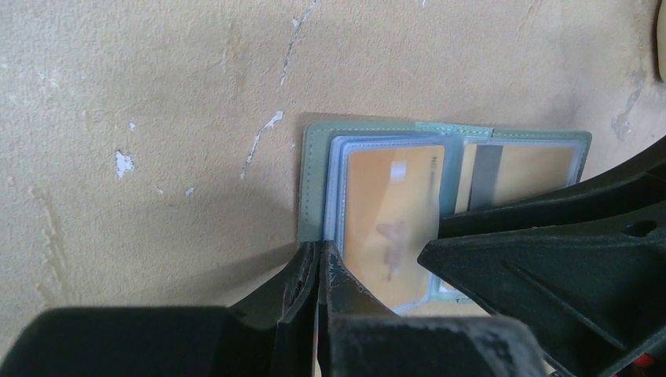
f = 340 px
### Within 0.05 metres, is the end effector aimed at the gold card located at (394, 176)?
yes

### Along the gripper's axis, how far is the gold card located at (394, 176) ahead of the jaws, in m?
0.031

